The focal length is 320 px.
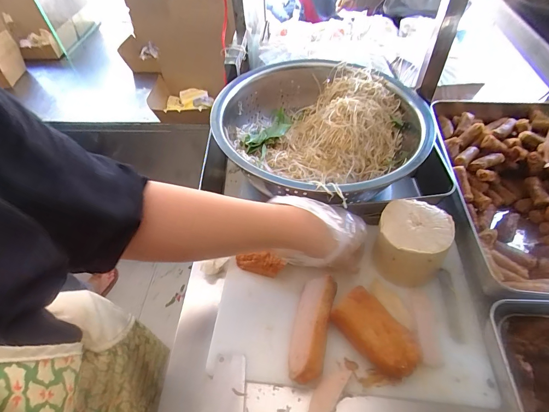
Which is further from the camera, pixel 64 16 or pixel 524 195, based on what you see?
pixel 64 16

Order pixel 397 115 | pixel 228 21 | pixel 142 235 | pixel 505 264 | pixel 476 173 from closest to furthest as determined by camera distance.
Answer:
pixel 142 235 → pixel 505 264 → pixel 476 173 → pixel 397 115 → pixel 228 21

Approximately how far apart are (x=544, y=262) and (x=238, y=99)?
56.7 cm

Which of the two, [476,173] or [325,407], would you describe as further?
[476,173]

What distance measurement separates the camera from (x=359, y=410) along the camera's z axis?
15.04 inches

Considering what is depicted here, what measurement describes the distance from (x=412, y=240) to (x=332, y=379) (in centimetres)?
19.9

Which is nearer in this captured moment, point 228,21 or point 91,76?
point 228,21

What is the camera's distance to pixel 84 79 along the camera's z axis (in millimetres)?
1045

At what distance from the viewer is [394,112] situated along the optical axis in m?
0.60

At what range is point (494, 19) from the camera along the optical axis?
0.59 m

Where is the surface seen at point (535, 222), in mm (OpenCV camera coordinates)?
(426, 27, 521)

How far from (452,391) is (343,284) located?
17.5cm

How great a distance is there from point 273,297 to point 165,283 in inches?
41.13

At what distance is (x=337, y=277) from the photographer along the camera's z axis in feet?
1.52

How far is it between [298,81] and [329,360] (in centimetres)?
53.8

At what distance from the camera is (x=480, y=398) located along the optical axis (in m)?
0.38

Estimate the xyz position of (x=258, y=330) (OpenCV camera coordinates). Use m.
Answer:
(-0.022, 0.171, 0.438)

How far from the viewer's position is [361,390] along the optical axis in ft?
1.26

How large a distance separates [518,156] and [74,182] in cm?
64.7

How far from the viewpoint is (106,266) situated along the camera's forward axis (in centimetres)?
31.4

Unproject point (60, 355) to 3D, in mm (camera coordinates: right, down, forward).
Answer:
(-134, 94, 200)

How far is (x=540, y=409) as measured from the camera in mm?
344

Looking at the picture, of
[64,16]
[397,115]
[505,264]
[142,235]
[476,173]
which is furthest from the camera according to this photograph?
[64,16]
